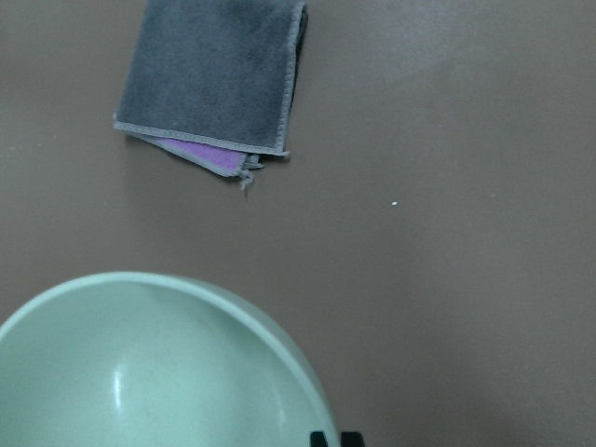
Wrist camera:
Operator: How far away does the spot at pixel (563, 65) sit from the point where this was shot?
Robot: ~0.268 metres.
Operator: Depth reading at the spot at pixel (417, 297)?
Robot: ~0.293 metres.
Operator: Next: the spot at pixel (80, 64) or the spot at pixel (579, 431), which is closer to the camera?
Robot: The spot at pixel (579, 431).
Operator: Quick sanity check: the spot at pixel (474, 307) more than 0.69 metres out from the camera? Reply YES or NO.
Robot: NO.
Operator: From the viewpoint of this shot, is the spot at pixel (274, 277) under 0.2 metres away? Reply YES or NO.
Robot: NO.
